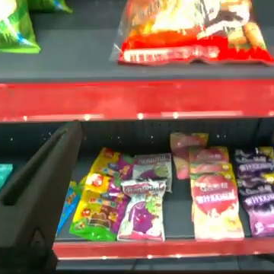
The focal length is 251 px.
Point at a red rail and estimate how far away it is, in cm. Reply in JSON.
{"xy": [160, 99], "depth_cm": 26.8}
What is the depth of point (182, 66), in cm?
27.8
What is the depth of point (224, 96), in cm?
26.9
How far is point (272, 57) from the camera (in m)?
0.286
